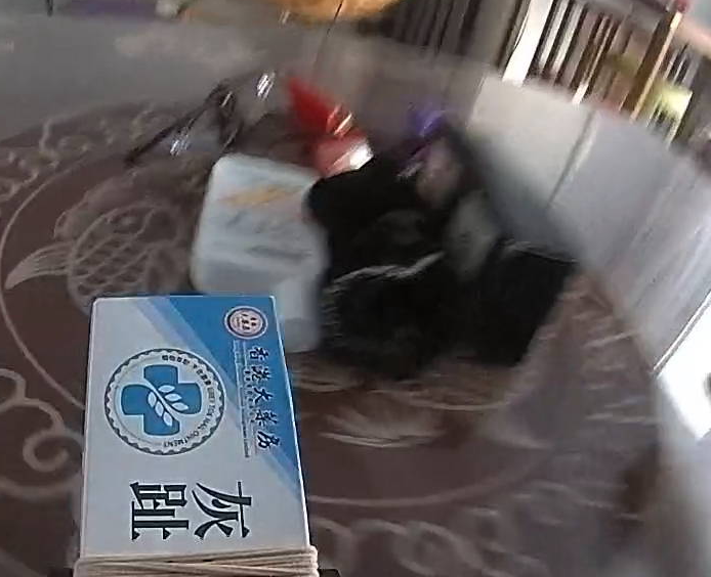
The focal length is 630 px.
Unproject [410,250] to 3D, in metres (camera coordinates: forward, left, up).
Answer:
(0.226, -0.020, 0.014)

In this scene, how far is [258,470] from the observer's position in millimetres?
114

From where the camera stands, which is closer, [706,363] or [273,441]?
[273,441]

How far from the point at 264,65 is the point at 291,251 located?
1.039 feet

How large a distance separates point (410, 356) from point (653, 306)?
0.778 feet

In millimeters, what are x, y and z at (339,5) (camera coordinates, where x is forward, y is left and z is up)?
(1719, 0, 825)

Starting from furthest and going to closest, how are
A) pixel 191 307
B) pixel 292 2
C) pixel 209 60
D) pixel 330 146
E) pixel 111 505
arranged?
pixel 292 2 → pixel 209 60 → pixel 330 146 → pixel 191 307 → pixel 111 505

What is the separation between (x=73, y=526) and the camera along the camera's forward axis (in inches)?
5.86

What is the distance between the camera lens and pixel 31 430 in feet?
0.550

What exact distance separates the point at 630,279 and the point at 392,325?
0.818 feet

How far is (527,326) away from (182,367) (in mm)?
152

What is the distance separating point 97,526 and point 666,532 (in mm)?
225

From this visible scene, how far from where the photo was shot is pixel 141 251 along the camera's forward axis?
0.250m

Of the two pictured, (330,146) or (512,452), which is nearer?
(512,452)

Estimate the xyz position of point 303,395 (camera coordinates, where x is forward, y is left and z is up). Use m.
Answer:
(0.214, 0.018, -0.037)

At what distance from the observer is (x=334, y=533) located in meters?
0.176

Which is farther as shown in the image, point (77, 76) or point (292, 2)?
point (292, 2)

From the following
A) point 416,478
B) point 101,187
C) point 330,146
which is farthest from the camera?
point 330,146

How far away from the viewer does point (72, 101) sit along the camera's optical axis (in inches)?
13.78

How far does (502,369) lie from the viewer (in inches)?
10.36

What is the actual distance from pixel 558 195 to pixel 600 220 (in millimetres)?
37

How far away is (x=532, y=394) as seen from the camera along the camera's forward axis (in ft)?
0.844

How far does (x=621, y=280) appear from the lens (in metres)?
0.391
